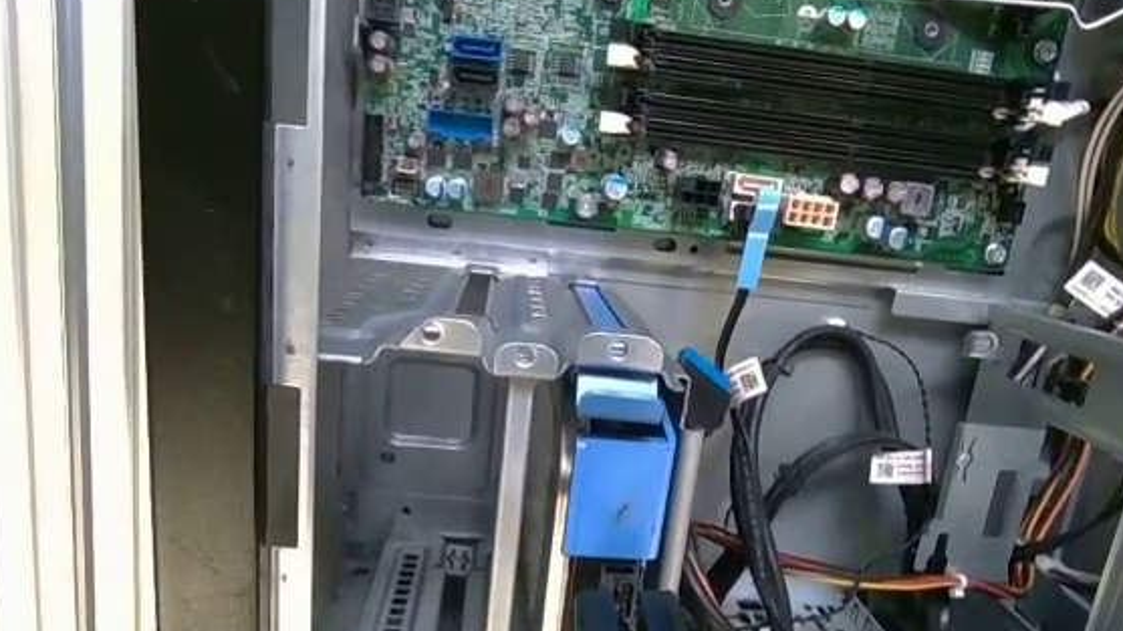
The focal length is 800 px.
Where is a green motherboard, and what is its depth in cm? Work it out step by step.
Pixel: (605, 67)
Endpoints: (361, 24), (1022, 96)
Size in the image = √((1022 - 361)² + (96 - 24)²) = 665 px
True size ≈ 23.5 cm
Depth = focal length · true size / size in the image = 800 · 23.5 / 665 = 28.3 cm
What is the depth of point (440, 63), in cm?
27.5
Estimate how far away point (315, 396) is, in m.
0.147
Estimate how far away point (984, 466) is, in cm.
28.6
